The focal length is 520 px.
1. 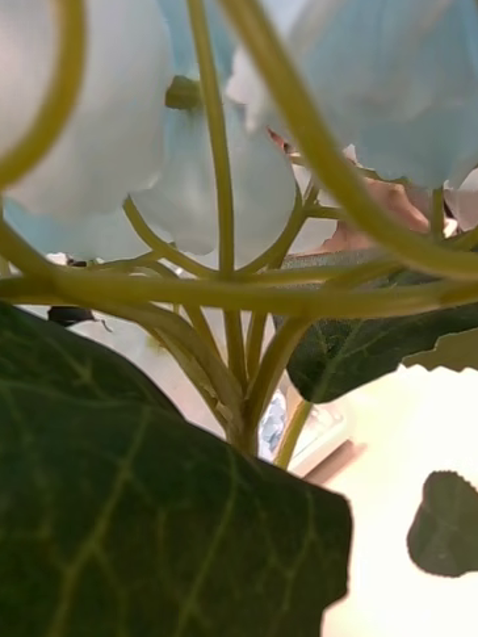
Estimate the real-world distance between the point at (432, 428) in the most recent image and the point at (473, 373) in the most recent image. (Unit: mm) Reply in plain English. A string stretched from the point at (432, 428) in the most recent image to the point at (473, 373) in the most recent image would measure 96 mm.
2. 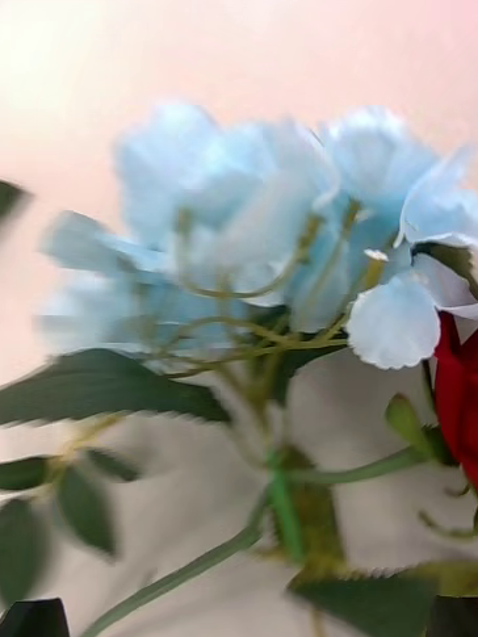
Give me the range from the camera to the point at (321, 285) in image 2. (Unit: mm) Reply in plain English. As far as I can tell, the point at (321, 285) in image 2 is 155 mm from the camera.
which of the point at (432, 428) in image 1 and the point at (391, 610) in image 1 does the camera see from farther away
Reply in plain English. Given the point at (432, 428) in image 1 and the point at (391, 610) in image 1, the farther one from the lens is the point at (432, 428) in image 1.
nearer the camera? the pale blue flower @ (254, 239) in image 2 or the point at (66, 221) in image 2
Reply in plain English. In the depth comparison of the pale blue flower @ (254, 239) in image 2 and the point at (66, 221) in image 2, the closer one is the pale blue flower @ (254, 239) in image 2.
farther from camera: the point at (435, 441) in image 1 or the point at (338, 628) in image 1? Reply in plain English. Of the two, the point at (435, 441) in image 1 and the point at (338, 628) in image 1, the farther is the point at (435, 441) in image 1.
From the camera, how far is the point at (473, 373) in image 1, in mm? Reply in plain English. The camera sees the point at (473, 373) in image 1 at a depth of 628 mm.
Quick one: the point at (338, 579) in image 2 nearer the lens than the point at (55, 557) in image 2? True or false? True.
